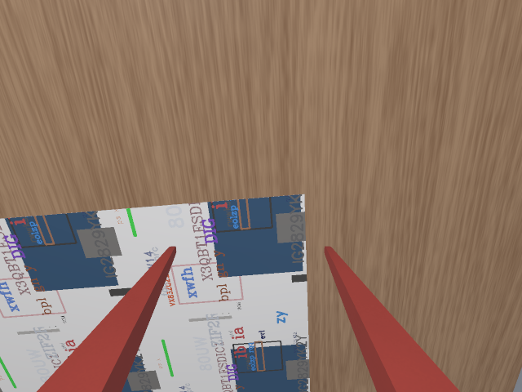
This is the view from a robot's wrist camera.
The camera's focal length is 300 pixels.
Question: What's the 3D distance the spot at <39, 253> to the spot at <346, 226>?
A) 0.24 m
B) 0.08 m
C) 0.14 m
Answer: A

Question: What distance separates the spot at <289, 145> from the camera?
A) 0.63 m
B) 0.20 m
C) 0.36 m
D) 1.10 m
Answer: B

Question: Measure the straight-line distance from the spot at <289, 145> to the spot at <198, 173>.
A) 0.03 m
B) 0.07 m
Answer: B

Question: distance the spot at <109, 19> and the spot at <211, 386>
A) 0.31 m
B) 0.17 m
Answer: A

